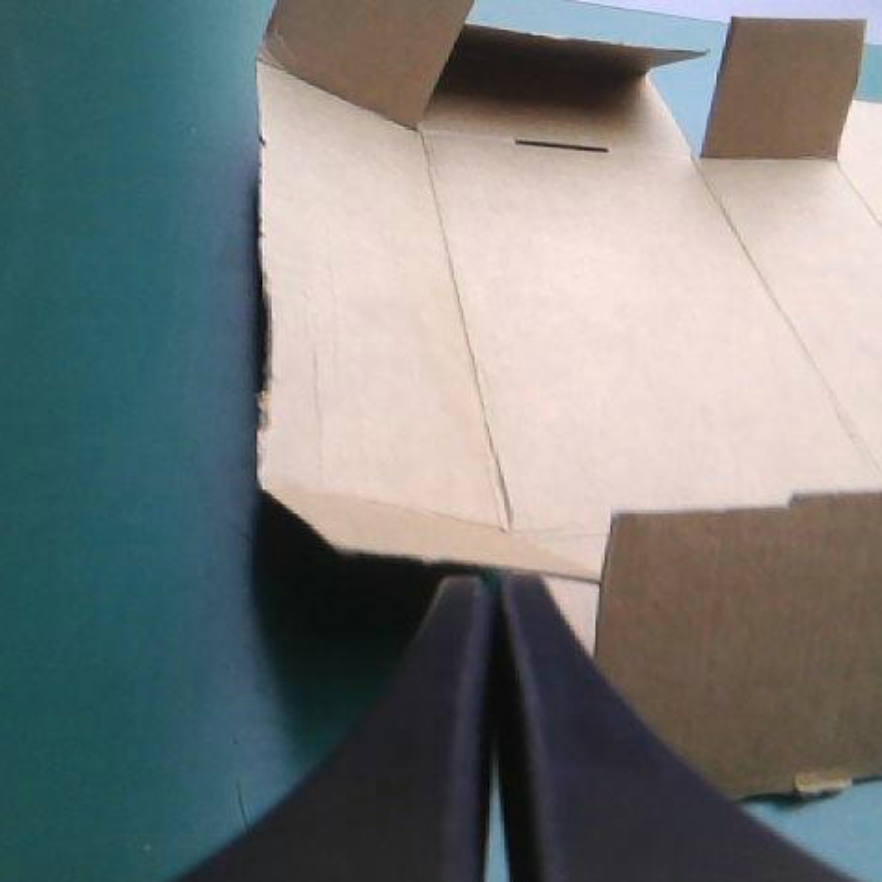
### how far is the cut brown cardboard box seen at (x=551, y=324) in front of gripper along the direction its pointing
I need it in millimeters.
325 mm

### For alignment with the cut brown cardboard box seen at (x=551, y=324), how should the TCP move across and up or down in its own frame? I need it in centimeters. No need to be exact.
3 cm to the right, 5 cm down

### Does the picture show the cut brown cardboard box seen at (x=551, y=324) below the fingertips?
no

